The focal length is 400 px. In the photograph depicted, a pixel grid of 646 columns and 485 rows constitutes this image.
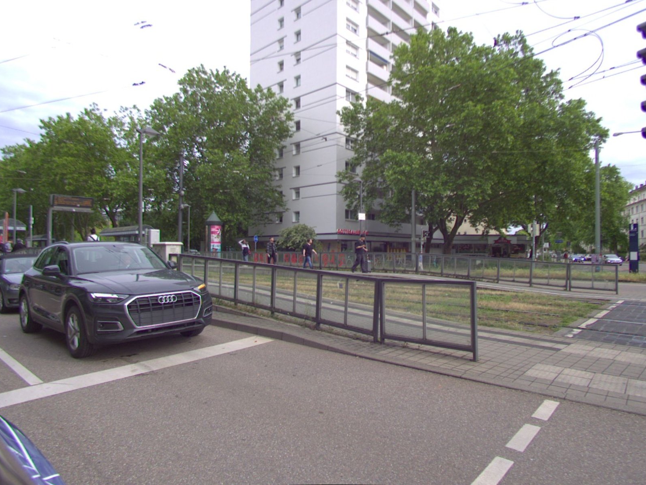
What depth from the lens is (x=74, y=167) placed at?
152ft

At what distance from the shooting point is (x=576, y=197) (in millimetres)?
32395

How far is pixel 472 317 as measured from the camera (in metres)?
8.98

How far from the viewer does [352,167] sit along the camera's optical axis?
135 feet

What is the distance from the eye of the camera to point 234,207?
144ft

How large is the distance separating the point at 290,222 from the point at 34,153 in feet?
102

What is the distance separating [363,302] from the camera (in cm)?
1143

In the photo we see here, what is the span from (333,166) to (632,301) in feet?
120

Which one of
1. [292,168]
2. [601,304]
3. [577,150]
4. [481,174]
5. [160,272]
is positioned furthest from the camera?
[292,168]

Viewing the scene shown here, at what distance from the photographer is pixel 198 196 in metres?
46.5

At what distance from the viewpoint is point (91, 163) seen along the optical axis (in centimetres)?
4892

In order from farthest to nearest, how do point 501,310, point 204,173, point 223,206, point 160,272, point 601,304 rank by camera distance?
1. point 223,206
2. point 204,173
3. point 601,304
4. point 501,310
5. point 160,272

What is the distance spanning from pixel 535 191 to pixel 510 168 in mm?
3002

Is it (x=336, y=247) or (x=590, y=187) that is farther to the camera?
(x=336, y=247)

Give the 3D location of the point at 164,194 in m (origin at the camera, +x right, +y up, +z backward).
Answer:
(-17.67, 5.26, -45.69)

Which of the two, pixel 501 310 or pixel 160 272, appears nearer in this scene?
pixel 160 272

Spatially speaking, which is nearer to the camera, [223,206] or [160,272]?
[160,272]

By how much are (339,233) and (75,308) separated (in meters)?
40.3

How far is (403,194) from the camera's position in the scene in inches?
1277

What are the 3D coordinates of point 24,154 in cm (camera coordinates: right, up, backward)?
(-4257, 1214, -5917)

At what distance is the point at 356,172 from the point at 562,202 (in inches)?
919

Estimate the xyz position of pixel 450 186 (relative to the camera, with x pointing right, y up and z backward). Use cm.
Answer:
(1029, 441, -3212)

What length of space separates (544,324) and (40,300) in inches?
360
